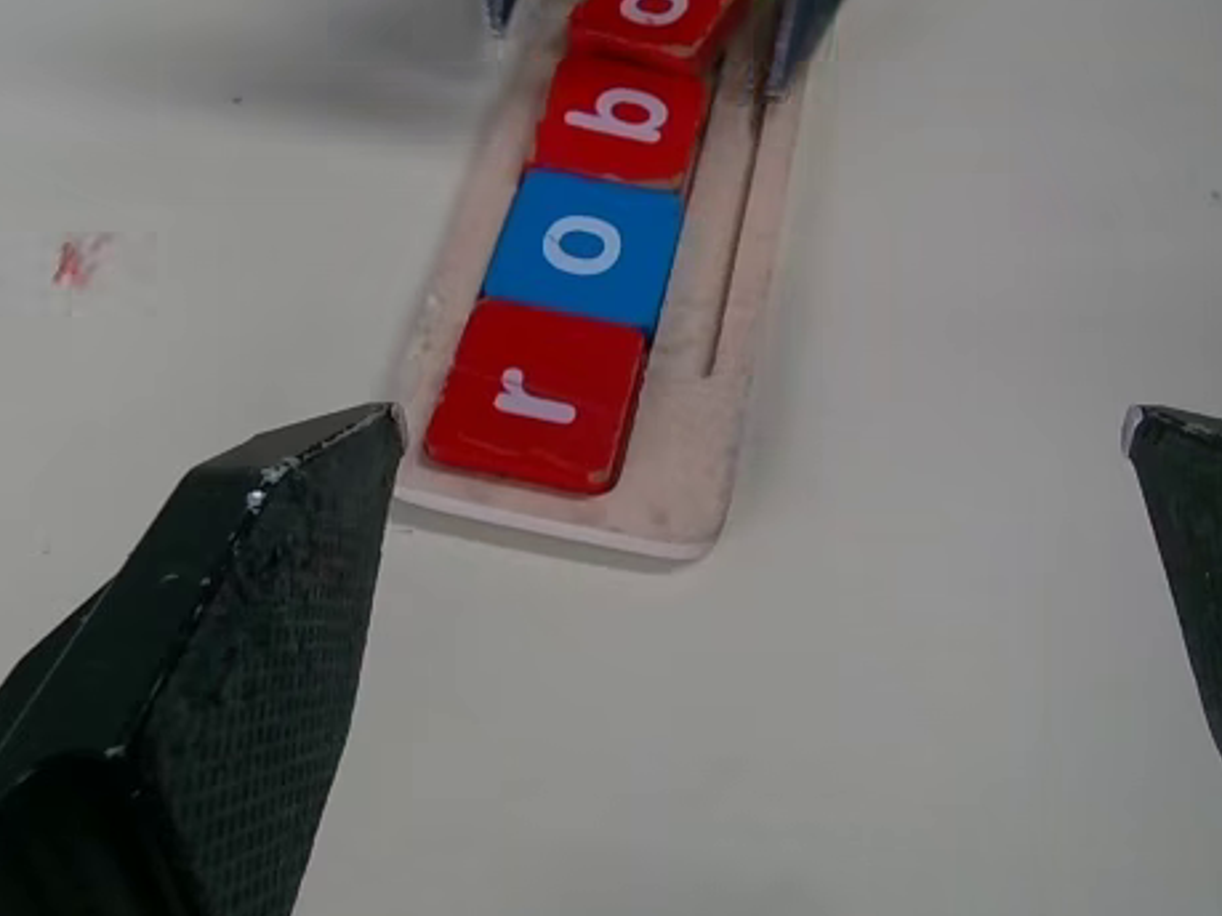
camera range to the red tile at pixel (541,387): 17.5 cm
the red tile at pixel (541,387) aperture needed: 3.1 cm
